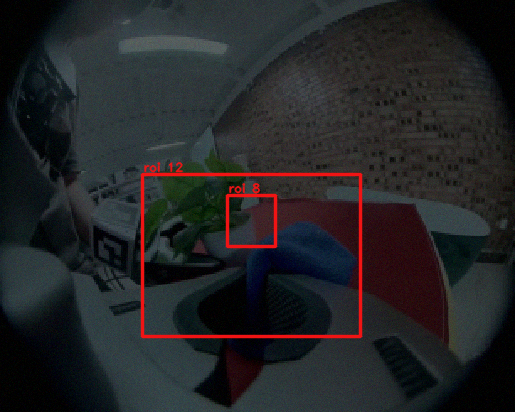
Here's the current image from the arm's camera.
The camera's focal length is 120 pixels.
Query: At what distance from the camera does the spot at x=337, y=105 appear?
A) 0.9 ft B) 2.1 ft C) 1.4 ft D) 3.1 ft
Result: D
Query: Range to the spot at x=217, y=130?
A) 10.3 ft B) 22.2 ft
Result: A
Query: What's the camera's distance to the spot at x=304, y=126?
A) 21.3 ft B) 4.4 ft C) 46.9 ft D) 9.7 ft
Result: B
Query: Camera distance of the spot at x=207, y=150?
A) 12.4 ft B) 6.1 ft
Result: B
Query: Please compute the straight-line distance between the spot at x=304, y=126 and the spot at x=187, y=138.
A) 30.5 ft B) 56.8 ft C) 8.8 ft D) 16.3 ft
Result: D
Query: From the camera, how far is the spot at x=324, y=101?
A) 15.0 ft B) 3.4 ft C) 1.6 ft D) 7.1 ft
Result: B
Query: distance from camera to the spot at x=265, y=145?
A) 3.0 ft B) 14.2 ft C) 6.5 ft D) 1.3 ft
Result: C
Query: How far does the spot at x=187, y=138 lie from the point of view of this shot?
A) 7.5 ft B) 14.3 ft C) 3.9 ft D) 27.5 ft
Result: B
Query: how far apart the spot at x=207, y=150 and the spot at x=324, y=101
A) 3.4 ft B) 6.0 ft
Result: B
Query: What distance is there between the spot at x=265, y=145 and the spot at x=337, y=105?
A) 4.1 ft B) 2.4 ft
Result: A
